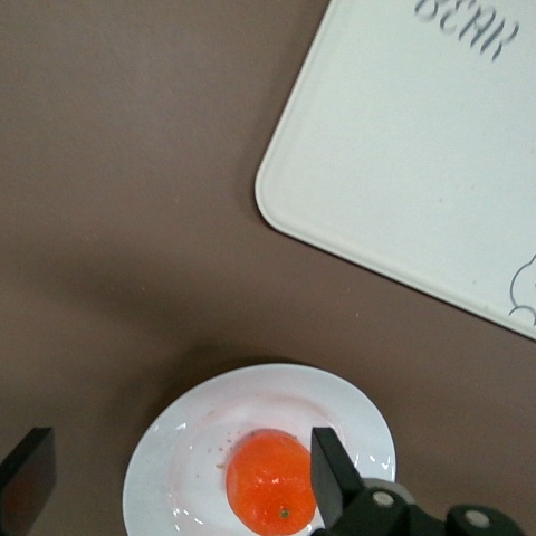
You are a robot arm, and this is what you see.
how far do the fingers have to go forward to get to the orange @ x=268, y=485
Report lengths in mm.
~144 millimetres
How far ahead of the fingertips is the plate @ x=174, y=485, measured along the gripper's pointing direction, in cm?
~18.8 centimetres
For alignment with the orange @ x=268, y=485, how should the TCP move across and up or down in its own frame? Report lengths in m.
right 0.052 metres, down 0.107 metres
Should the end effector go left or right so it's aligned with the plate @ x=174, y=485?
left
